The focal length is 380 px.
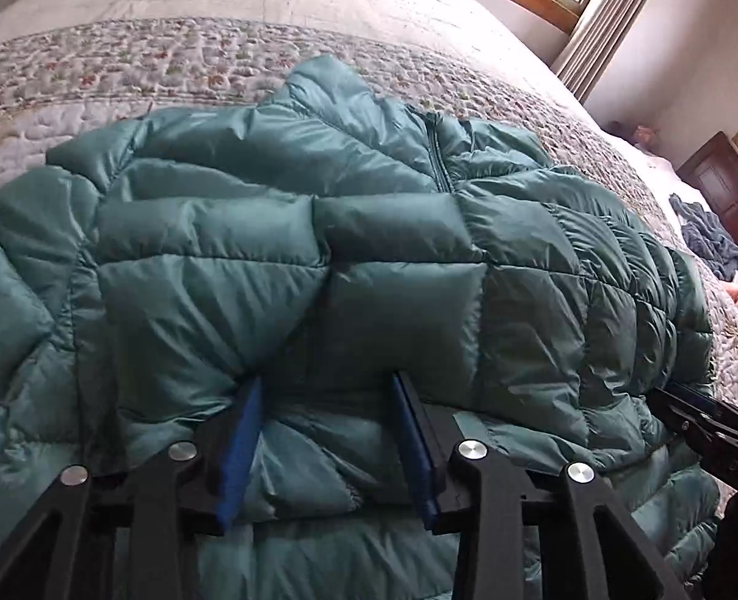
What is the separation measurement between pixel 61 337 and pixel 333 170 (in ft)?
0.452

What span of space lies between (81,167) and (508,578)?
19.7 centimetres

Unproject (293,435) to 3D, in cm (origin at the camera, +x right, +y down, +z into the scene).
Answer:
(-2.3, 4.3, 11.1)

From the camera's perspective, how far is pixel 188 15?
0.269 metres

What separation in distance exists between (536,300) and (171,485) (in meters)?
0.130

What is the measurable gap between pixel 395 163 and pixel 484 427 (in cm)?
13.6

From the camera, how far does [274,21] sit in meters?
0.301

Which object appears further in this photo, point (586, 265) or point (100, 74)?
point (100, 74)

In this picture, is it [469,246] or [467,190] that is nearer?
[469,246]

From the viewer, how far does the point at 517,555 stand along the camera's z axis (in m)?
0.050

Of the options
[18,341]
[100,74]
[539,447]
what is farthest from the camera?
[100,74]

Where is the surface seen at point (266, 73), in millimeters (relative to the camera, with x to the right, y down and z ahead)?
(-74, -173, 240)

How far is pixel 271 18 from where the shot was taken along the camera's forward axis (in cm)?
30.6

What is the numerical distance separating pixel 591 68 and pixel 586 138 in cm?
182.1

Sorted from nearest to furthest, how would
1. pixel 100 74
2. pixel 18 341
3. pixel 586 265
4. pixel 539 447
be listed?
pixel 18 341, pixel 539 447, pixel 586 265, pixel 100 74

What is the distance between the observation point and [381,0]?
0.460 m

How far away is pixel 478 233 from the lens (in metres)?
0.141

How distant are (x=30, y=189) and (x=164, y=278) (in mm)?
89

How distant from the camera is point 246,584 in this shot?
86 millimetres

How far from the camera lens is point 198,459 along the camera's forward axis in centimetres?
7.2

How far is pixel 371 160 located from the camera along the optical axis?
180mm

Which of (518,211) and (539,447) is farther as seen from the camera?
(518,211)

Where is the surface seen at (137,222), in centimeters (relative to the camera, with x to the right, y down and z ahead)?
(-8.3, -2.8, 11.5)
